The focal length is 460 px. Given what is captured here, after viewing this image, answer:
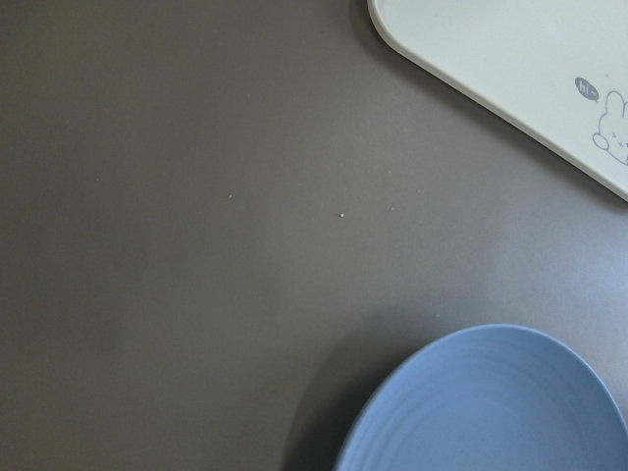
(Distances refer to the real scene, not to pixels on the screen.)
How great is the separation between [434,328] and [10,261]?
0.226 meters

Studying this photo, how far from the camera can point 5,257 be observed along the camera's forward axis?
200 mm

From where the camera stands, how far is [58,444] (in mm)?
196

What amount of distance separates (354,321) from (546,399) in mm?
140

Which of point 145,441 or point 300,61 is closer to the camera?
point 145,441

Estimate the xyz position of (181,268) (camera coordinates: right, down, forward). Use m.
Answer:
(-0.067, 0.015, 0.228)

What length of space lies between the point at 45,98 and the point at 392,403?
0.230 m

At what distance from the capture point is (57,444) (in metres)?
0.196

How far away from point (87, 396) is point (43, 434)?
22mm

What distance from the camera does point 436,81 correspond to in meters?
0.311

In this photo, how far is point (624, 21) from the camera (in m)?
0.408

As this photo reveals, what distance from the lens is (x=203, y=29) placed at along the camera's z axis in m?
0.253

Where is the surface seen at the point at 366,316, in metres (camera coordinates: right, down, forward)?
(0.030, 0.045, 0.263)

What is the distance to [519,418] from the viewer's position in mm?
286

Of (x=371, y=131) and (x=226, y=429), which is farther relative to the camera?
(x=371, y=131)

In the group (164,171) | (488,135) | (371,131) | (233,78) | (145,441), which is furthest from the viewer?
(488,135)

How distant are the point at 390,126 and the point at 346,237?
81mm

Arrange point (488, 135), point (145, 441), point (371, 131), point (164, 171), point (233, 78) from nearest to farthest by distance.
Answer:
point (145, 441) < point (164, 171) < point (233, 78) < point (371, 131) < point (488, 135)

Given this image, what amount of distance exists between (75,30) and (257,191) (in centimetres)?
12.0

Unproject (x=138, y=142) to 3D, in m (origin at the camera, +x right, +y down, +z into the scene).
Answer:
(-0.088, -0.048, 0.230)

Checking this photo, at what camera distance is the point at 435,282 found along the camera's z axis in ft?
0.935

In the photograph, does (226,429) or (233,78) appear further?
(233,78)

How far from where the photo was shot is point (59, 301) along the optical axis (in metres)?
0.205
